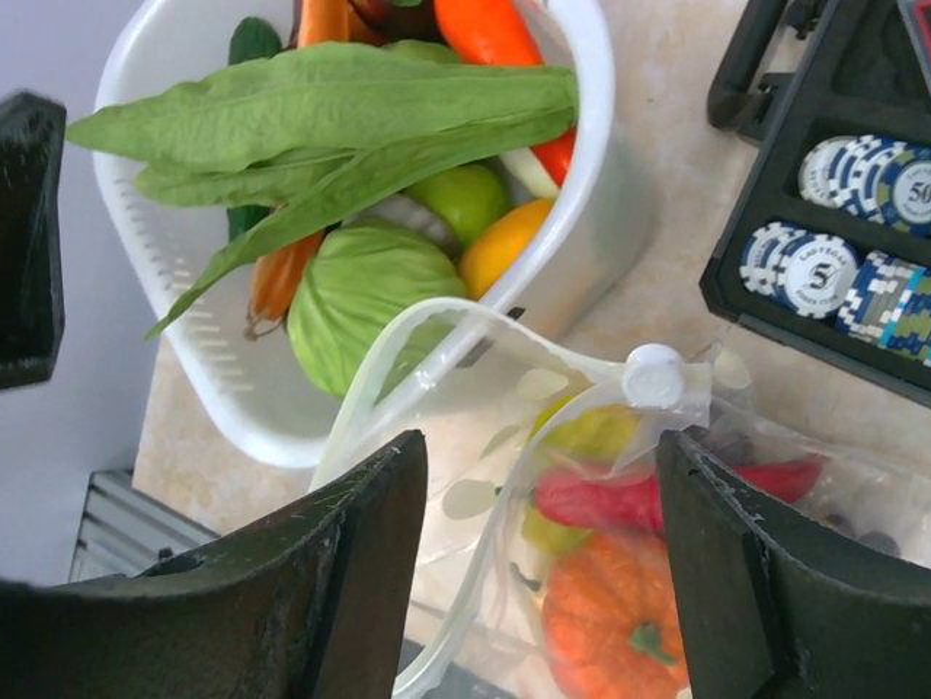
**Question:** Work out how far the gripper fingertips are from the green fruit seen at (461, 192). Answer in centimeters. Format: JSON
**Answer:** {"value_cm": 27.0}

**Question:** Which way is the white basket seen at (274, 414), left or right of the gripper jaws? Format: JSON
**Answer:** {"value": "left"}

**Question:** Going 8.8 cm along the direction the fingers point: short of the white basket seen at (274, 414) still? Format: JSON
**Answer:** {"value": true}

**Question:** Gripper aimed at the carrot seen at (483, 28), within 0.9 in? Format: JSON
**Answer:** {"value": false}

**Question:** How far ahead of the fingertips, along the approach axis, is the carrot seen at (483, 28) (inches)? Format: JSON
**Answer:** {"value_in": 10.9}

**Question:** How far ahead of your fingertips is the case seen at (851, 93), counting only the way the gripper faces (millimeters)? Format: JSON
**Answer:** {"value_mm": 212}

